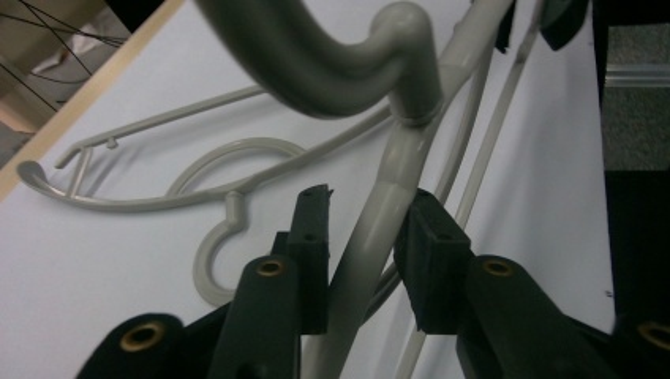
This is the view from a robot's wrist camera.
Question: Which one is more distant from the lens: the spot at pixel column 16, row 206 or the spot at pixel column 346, row 231? Reply in plain English.
Answer: The spot at pixel column 16, row 206 is the farther one.

Question: which is nearer, the spot at pixel column 457, row 213 or the spot at pixel column 419, row 318
Reply in plain English.
Answer: The spot at pixel column 419, row 318, I think.

Question: Which is closer: the spot at pixel column 128, row 209, the spot at pixel column 478, row 166? Reply in plain English.
Answer: Should be the spot at pixel column 478, row 166.

Question: How far away from the viewer does the spot at pixel column 184, row 169 sit? Reply in plain English.
Answer: Its depth is about 0.300 m.

Question: Calculate the distance from the spot at pixel column 478, row 166 to the spot at pixel column 346, row 231. Reply in plain English.
Answer: They're about 0.099 m apart.

Question: Please give distance of the spot at pixel column 184, row 169 from the spot at pixel column 128, row 209. Reply in plain English.
Answer: ~0.054 m

Question: how far away is the spot at pixel column 16, row 206 from the spot at pixel column 457, row 213
Reply in plain English.
Answer: About 0.401 m, straight-line.

